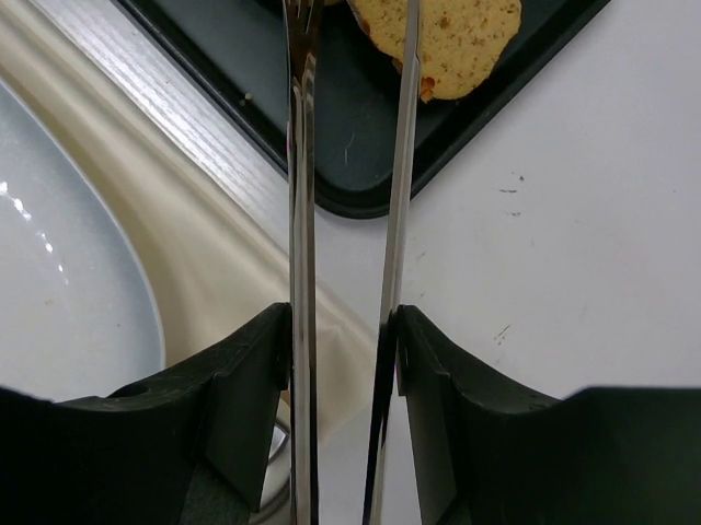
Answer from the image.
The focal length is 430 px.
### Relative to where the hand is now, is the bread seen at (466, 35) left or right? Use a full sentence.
To bring the tool in line with the bread seen at (466, 35), nudge it right.

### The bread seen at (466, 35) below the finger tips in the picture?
No.

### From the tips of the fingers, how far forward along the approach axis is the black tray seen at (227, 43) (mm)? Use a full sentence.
The approach depth from the fingertips to the black tray seen at (227, 43) is about 150 mm.

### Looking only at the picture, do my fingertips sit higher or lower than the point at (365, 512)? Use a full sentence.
In the picture, the fingertips appear higher than the point at (365, 512).

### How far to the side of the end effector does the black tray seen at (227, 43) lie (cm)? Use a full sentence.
The off-center distance of the black tray seen at (227, 43) from the gripper centerline is 6.5 cm to the left.

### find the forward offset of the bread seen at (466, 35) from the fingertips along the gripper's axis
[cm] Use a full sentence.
The approach depth from the fingertips to the bread seen at (466, 35) is about 14.2 cm.

